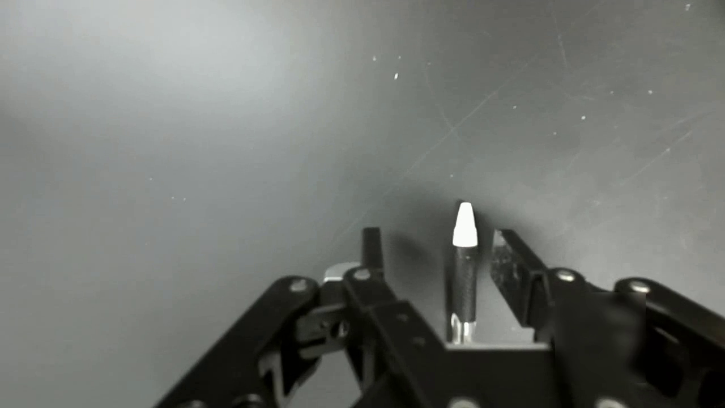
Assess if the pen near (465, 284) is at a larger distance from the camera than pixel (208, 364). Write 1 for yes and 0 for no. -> 1
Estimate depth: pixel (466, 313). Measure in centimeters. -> approx. 19.4 centimeters
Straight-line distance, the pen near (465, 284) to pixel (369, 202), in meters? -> approx. 0.059 meters
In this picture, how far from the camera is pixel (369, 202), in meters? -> approx. 0.200 meters
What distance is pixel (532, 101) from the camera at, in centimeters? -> approx. 18.8 centimeters
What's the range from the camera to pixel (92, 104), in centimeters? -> approx. 21.1 centimeters
